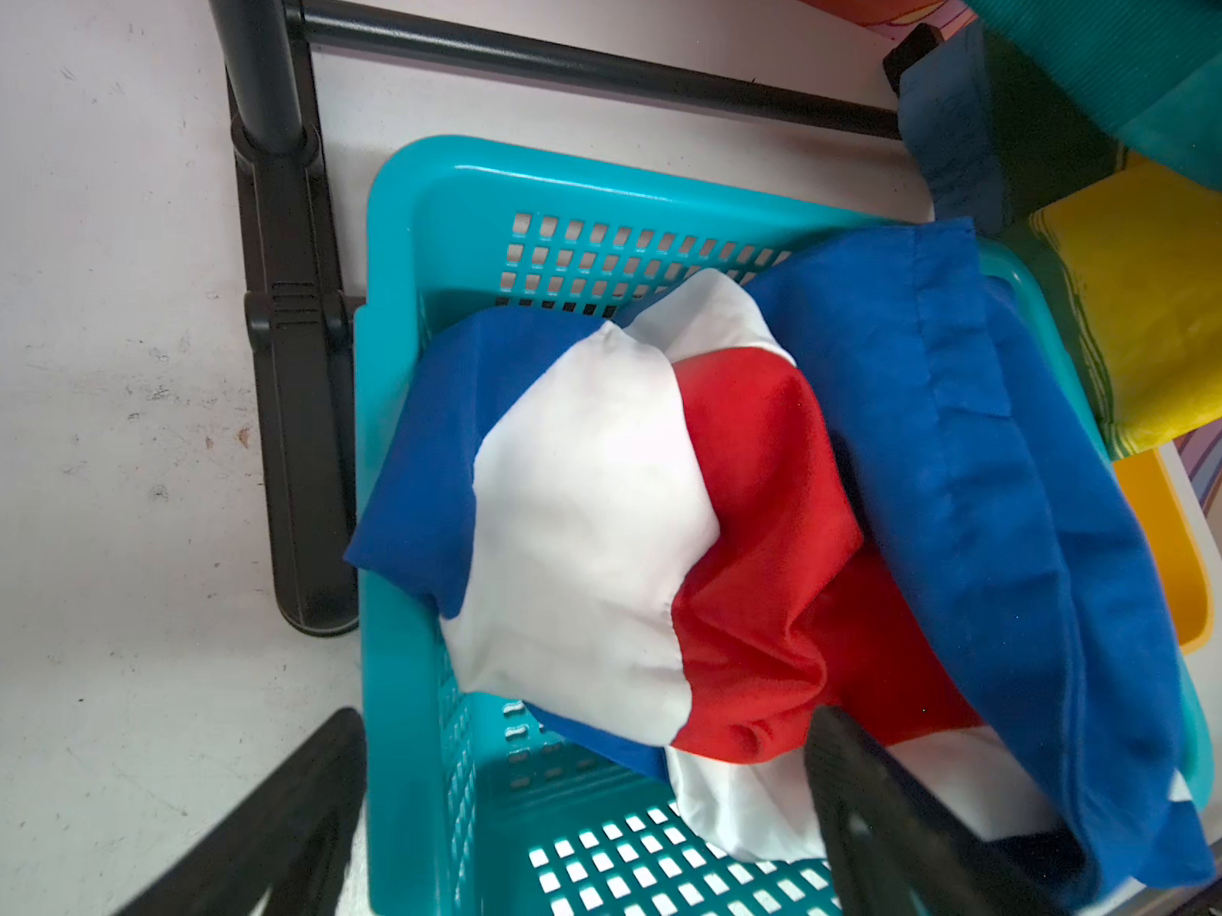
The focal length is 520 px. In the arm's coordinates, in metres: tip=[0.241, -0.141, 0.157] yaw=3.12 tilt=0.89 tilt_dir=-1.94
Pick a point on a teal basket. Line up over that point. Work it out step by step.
Teal basket: at (508, 824)
Going straight down, the gripper lands at: (508, 710)
Gap right in the picture: about 0.025 m
Gap up in the picture: about -0.047 m
Picture right, in the arm's axes = (cos(yaw), sin(yaw)) = (cos(3.12), sin(3.12)) = (-1.000, 0.022)
Picture up, in the arm's axes = (-sin(yaw), cos(yaw)) = (-0.022, -1.000)
Move = gap right * picture right + gap up * picture up = 0.025 * (-1.000, 0.022) + (-0.047) * (-0.022, -1.000) = (-0.024, 0.048) m
Goal = tip + move = (0.241, -0.141) + (-0.024, 0.048) = (0.217, -0.093) m
Distance to move = sqrt((-0.024)^2 + 0.048^2) = 0.054 m
Lined up already (within 0.02 m)? 0.054 >= 0.02, so no
